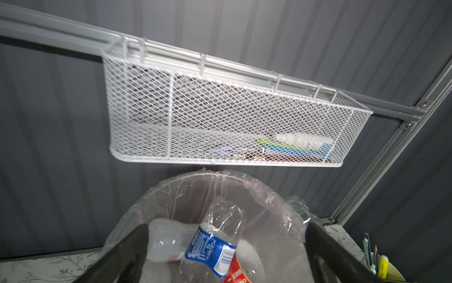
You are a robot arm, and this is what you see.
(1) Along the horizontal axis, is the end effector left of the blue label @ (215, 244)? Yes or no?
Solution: no
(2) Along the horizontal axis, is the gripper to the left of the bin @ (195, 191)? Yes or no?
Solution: no
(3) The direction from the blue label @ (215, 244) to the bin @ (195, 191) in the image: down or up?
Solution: up
